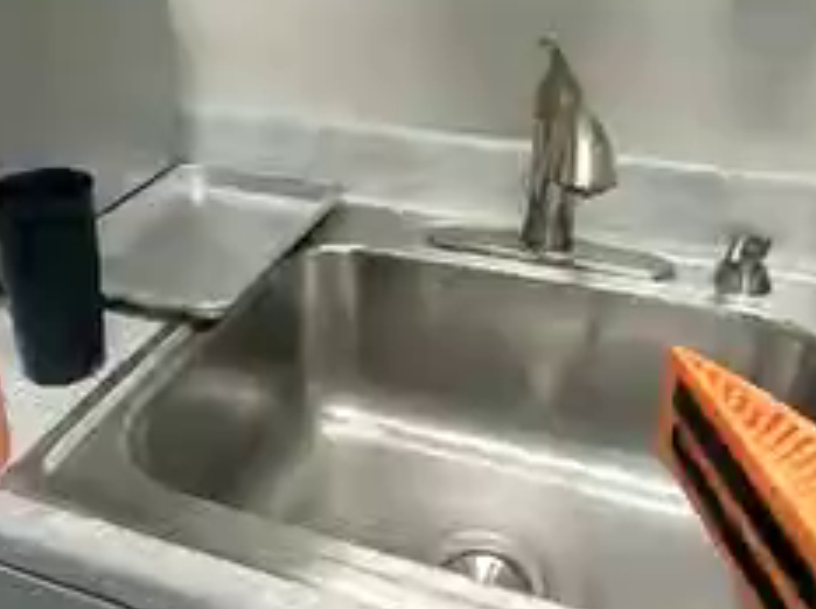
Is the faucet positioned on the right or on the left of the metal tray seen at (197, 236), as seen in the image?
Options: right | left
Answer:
right
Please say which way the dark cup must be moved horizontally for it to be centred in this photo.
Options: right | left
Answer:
right
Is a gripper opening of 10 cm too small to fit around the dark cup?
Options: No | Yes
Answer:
No
